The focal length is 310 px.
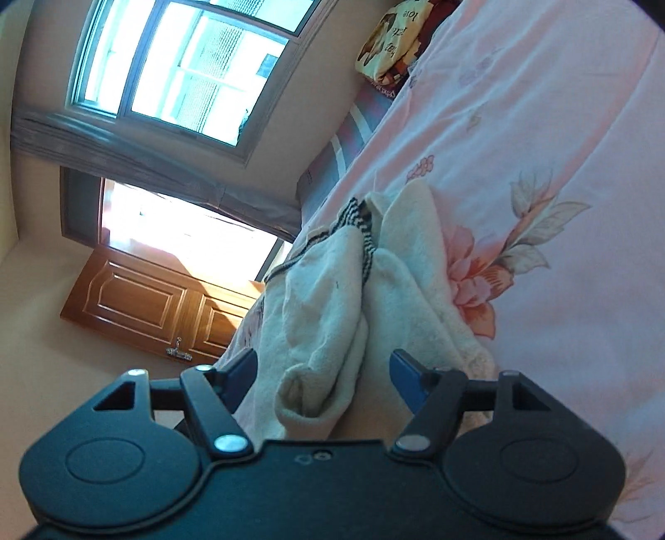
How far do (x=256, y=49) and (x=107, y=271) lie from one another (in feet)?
6.79

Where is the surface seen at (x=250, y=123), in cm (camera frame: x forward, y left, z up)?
(174.0, 47.4, 100.7)

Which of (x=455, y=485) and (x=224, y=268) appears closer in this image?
(x=455, y=485)

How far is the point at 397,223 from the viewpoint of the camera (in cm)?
24.3

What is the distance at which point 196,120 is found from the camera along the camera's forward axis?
69.21 inches

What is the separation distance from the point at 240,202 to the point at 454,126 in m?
1.86

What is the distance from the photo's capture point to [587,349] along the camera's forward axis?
100mm

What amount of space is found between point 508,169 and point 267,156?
1.91m

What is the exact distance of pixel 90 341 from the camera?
186.8 centimetres

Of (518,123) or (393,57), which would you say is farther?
(393,57)

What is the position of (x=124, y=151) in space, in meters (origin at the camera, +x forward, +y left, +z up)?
(1.558, 1.303, 0.850)

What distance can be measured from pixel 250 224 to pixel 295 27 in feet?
4.43

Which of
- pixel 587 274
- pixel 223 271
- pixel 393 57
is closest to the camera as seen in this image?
pixel 587 274

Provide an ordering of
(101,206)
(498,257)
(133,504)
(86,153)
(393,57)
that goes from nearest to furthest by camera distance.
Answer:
(133,504) → (498,257) → (393,57) → (86,153) → (101,206)

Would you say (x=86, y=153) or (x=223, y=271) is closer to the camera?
(x=86, y=153)

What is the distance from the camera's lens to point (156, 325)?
2.17 m

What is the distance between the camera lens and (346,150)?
1385 millimetres

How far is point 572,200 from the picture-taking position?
123 mm

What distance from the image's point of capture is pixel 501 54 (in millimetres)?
186

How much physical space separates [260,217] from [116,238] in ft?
5.11

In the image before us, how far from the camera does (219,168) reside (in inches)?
74.60

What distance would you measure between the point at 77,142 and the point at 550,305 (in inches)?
95.48

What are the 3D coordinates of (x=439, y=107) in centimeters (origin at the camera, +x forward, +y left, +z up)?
(25.9, -11.4, 17.6)
